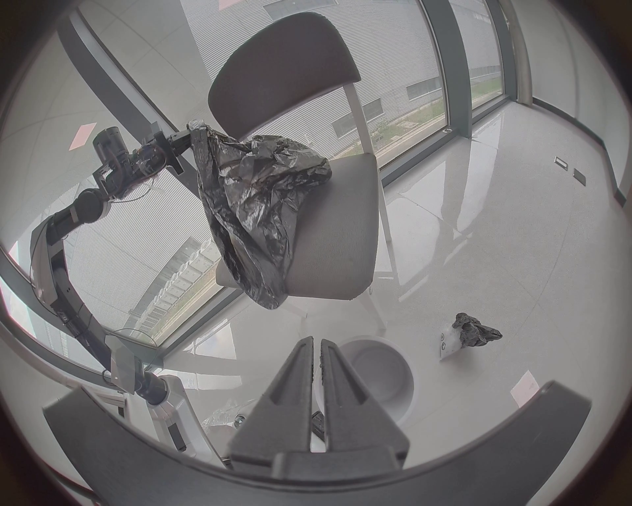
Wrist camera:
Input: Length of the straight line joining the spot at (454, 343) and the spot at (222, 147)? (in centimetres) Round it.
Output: roughly 71 cm
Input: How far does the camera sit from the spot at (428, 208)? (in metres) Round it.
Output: 0.70 m, roughly.
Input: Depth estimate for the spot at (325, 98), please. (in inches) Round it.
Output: The spot at (325, 98) sits about 22 in away.
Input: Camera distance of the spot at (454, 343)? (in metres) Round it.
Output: It's about 0.37 m away.
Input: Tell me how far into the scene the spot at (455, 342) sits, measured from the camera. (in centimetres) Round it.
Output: 37 cm from the camera.
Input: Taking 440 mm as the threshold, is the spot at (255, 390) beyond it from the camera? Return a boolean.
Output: true
